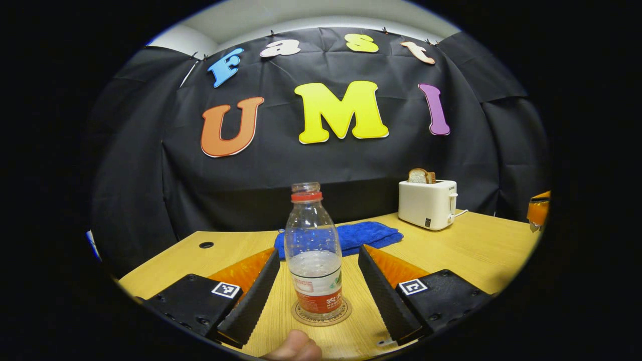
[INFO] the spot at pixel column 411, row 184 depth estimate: 45.6 centimeters
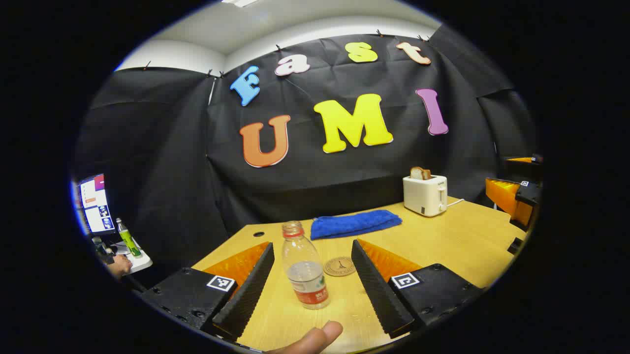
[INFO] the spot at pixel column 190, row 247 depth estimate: 54.2 centimeters
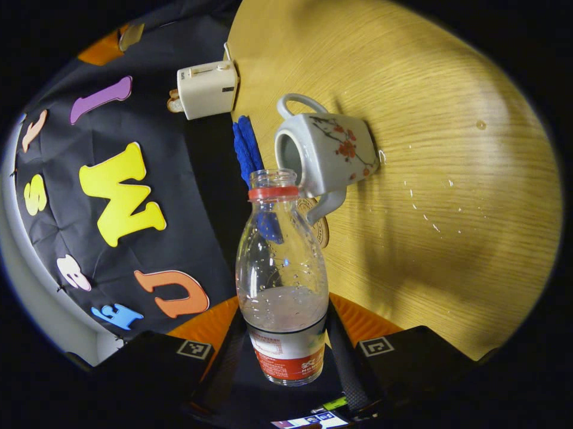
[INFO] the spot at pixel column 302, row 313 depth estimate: 9.0 centimeters
